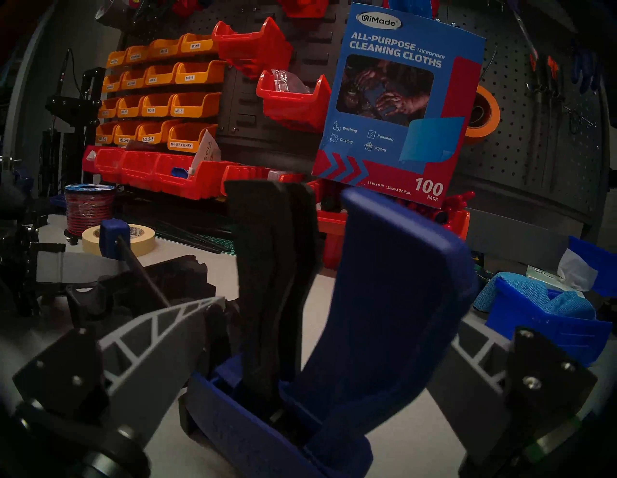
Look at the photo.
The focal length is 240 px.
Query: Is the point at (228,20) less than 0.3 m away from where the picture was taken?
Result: No.
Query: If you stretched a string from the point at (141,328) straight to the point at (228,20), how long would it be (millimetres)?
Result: I get 721 mm.
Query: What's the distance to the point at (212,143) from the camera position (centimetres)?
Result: I'd say 46.8 cm.
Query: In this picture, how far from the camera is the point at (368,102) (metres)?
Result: The depth is 0.279 m.
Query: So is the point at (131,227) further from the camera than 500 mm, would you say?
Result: No.
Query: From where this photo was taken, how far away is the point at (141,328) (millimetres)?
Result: Around 69 mm.
